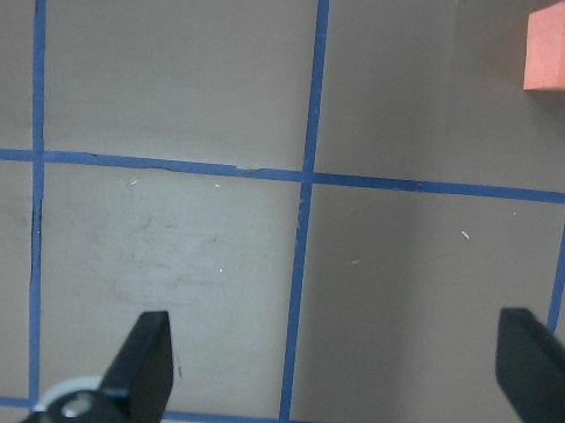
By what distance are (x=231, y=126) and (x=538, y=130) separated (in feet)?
0.884

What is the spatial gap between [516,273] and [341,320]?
16.6cm

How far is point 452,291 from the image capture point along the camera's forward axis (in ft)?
1.642

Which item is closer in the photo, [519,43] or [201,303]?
[519,43]

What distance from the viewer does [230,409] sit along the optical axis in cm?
52.9

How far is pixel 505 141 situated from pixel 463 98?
0.054 meters

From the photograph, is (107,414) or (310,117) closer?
(107,414)

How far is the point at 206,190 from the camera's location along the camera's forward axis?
48.8cm

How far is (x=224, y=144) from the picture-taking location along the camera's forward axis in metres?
0.479

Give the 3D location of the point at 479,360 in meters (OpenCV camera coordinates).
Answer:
(0.185, 0.141, 0.513)

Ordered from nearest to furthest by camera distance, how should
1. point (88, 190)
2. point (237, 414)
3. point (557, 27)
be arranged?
1. point (557, 27)
2. point (88, 190)
3. point (237, 414)

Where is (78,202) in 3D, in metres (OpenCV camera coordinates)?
(-0.183, -0.008, 0.493)

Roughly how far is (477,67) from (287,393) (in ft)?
1.130

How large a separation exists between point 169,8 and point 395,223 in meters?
0.272

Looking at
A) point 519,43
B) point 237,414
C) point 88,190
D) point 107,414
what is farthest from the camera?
point 237,414

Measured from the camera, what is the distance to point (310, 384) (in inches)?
20.57

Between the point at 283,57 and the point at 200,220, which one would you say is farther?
the point at 200,220

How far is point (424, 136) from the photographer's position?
0.473 metres

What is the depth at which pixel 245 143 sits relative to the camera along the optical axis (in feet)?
1.570

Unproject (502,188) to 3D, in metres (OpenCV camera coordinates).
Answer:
(0.197, -0.020, 0.481)

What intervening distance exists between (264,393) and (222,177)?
0.211 meters

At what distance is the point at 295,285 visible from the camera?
1.652 ft

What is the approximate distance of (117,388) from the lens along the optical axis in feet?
0.365
